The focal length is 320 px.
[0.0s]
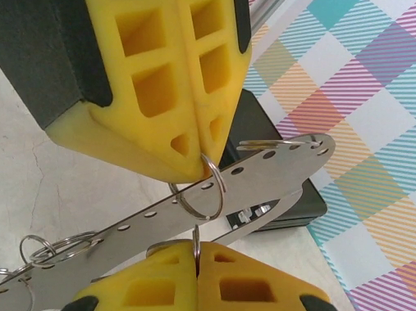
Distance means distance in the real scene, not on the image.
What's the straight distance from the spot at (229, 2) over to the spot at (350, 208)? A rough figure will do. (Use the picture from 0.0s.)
Close to 603 millimeters.
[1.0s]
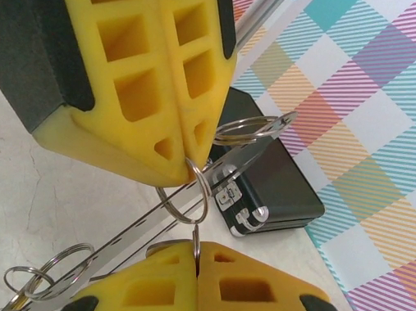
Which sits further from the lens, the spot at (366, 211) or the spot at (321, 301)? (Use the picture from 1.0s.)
My answer is the spot at (366, 211).
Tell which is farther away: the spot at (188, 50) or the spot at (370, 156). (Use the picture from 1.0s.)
It's the spot at (370, 156).
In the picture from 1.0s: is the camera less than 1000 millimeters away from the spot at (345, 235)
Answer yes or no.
Yes
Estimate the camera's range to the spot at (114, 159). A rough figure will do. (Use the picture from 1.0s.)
74 millimeters from the camera.
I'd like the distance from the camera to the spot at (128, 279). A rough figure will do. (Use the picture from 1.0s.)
Its depth is about 71 millimeters.
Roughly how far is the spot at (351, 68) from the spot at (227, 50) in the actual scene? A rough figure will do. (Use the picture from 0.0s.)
Looks like 637 millimeters.
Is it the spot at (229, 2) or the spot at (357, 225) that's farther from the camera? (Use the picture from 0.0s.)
the spot at (357, 225)
